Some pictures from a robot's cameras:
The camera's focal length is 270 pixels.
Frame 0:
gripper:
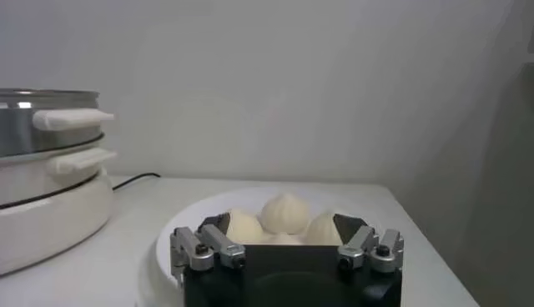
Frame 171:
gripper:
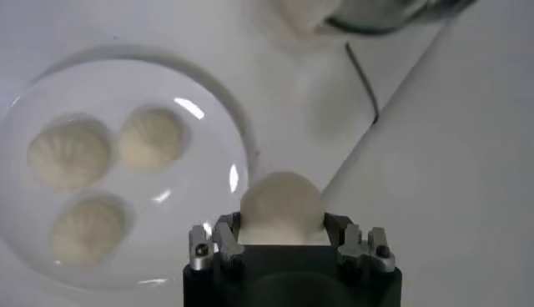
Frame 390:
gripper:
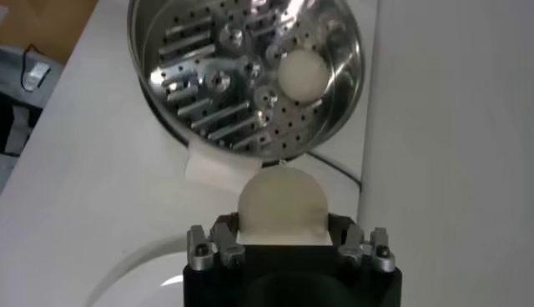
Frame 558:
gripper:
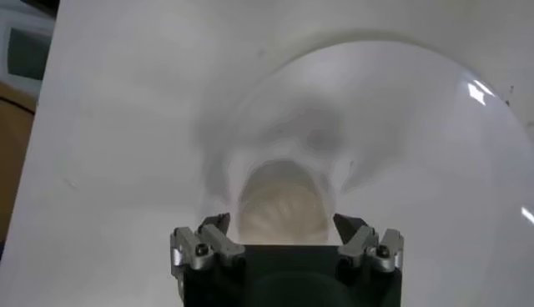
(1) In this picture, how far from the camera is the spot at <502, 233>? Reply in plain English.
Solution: Judging by eye, the spot at <502, 233> is 26.9 centimetres from the camera.
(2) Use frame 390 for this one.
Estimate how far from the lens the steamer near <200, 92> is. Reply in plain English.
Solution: Judging by eye, the steamer near <200, 92> is 37.1 centimetres from the camera.
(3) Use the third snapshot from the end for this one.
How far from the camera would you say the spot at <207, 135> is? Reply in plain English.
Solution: Looking through the camera, the spot at <207, 135> is about 40.4 centimetres away.
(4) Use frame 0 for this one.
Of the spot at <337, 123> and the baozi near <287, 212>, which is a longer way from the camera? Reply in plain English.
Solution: Of the spot at <337, 123> and the baozi near <287, 212>, the more distant from the viewpoint is the spot at <337, 123>.
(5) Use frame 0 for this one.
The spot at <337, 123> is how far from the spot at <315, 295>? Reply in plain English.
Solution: Measured point to point, the spot at <315, 295> and the spot at <337, 123> are 54.2 centimetres apart.
